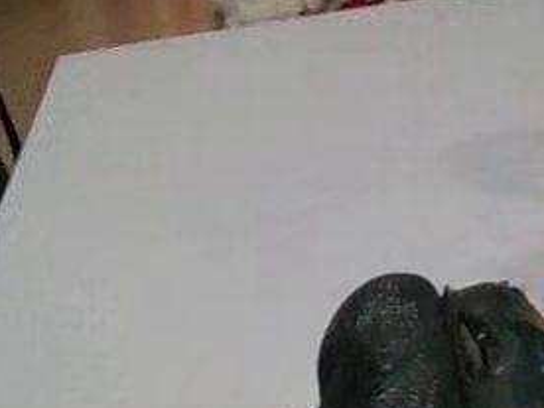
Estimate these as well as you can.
more remote of point [535, 219] and point [77, 186]	Point [77, 186].
point [115, 371] or point [133, 202] in front	Point [115, 371].
depth gap point [52, 93] vs point [474, 233]	26.1 cm.
